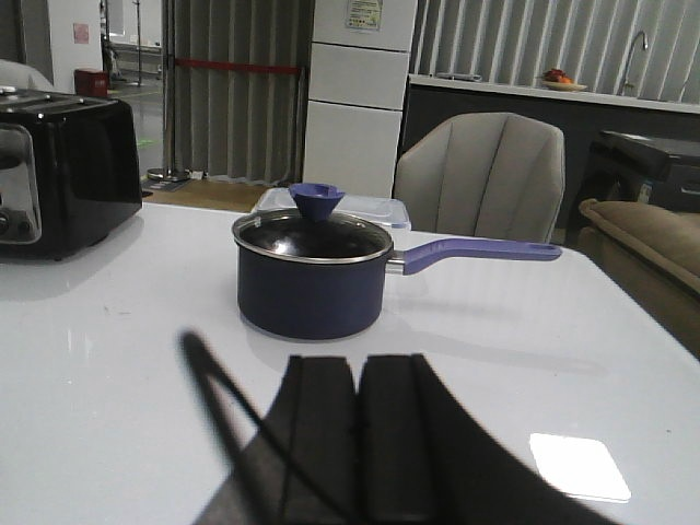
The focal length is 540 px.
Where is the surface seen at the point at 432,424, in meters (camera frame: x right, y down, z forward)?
(0.014, 0.029, 0.090)

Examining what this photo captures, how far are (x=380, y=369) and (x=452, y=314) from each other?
1.751 ft

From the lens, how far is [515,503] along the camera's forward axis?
72 millimetres

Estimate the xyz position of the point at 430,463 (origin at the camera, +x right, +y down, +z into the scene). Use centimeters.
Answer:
(1.3, 3.3, 8.4)

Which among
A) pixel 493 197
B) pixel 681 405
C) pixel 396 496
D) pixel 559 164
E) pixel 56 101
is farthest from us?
pixel 493 197

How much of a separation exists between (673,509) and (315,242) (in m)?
0.36

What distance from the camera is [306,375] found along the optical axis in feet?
0.35

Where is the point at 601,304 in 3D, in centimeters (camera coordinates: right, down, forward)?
(32.8, 7.1, 69.9)

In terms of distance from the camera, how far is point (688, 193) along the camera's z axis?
1.77 meters

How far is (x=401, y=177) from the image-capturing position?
158.0 cm

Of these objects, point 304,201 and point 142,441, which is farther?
point 304,201

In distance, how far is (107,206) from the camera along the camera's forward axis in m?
0.74

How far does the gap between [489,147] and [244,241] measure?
47.74 inches

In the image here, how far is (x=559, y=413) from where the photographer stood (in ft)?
1.52

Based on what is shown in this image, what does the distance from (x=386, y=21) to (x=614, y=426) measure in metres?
3.02

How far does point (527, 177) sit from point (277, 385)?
47.85 inches

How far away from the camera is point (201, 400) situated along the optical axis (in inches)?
17.10

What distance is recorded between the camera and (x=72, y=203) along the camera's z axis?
64.8 cm

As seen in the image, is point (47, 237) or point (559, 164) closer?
point (47, 237)

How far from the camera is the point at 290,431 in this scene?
0.09 meters

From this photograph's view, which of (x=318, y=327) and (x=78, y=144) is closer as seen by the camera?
(x=318, y=327)

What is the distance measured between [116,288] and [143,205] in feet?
1.12

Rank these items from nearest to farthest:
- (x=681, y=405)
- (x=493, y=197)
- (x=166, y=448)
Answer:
(x=166, y=448) < (x=681, y=405) < (x=493, y=197)
